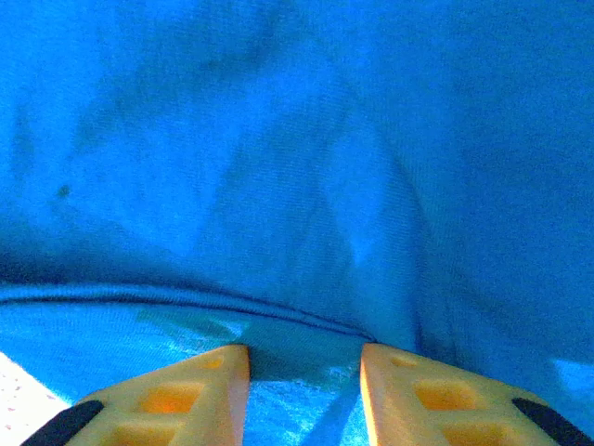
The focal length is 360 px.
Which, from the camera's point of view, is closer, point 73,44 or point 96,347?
point 73,44

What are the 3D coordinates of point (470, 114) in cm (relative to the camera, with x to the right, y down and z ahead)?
(3.2, -2.1, 6.8)

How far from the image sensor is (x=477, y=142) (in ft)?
0.229

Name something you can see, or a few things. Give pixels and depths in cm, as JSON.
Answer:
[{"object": "teal cloth", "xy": [306, 186], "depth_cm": 7.3}]

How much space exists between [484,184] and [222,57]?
56mm

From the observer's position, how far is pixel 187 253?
79 millimetres

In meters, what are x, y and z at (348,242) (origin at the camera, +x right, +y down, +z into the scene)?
(0.011, 0.003, 0.078)

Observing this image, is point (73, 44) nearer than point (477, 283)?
Yes

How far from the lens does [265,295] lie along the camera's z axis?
0.082 m

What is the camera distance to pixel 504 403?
0.061m

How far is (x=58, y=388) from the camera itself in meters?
0.092

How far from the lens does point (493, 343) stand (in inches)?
3.52

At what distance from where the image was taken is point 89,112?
0.220ft

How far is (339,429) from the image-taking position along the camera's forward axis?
0.103 m

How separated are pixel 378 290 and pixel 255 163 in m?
0.039

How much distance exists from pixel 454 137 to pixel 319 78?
0.028 m

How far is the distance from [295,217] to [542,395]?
0.274ft

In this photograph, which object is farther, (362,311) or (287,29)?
(362,311)
